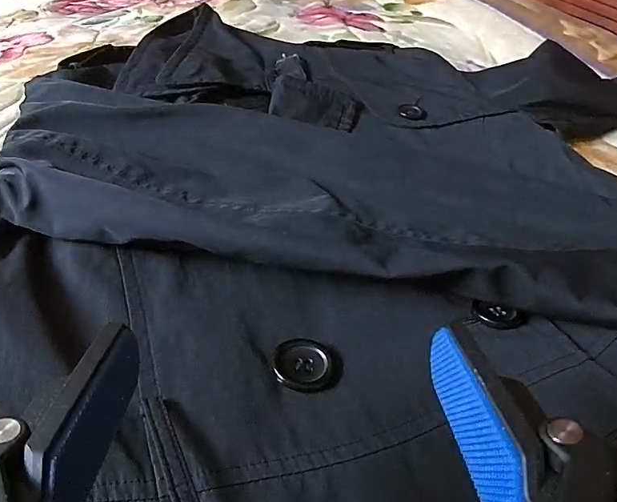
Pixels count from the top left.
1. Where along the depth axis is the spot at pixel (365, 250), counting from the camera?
Roughly 8.6 inches
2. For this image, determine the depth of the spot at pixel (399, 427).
Roughly 6.1 inches
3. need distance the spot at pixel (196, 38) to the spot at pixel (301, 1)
Roughly 14.0 inches
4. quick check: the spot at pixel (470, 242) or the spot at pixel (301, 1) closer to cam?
The spot at pixel (470, 242)
